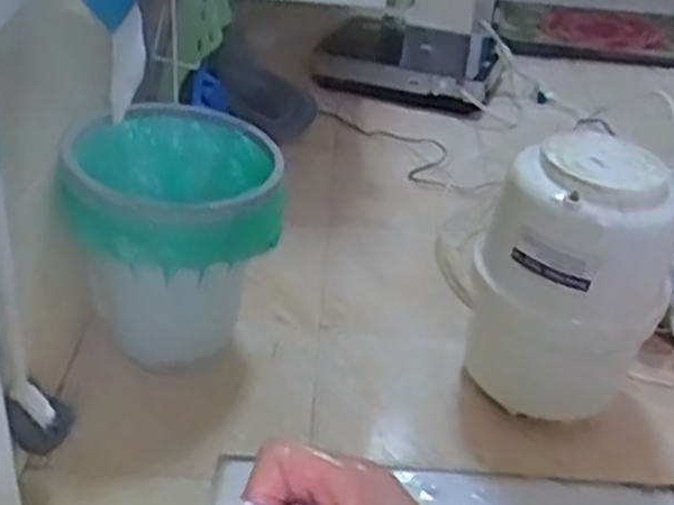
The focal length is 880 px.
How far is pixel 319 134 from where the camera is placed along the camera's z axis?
1591 mm

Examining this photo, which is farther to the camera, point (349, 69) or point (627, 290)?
point (349, 69)

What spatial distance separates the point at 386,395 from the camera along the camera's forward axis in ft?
3.794

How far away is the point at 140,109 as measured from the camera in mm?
1160

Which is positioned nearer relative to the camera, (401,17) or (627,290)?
(627,290)

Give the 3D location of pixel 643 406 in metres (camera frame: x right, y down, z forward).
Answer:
(0.408, 0.206, 1.172)

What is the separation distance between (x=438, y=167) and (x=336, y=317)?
521 mm

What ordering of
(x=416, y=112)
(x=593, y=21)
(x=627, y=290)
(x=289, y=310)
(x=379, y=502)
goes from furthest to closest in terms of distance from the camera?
(x=593, y=21) > (x=416, y=112) > (x=289, y=310) > (x=627, y=290) > (x=379, y=502)

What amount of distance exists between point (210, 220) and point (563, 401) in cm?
52.4

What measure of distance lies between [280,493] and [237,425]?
29.31 inches

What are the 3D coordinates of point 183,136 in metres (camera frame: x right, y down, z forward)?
(-0.201, -0.152, 1.164)

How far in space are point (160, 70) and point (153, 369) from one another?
17.43 inches

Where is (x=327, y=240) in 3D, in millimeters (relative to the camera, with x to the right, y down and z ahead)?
(-16, -20, 1468)

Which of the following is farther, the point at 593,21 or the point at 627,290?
the point at 593,21

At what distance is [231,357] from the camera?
111.1cm

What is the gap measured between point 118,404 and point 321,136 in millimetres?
675

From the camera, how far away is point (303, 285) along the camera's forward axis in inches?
52.14

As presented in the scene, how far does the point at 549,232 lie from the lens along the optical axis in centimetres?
98.9

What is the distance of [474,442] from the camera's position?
1.107 metres

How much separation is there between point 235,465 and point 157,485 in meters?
0.091

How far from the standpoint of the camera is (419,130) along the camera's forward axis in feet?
5.847

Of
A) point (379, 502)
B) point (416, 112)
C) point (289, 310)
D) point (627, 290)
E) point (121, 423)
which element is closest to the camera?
point (379, 502)

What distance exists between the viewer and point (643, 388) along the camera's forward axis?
120.4 cm
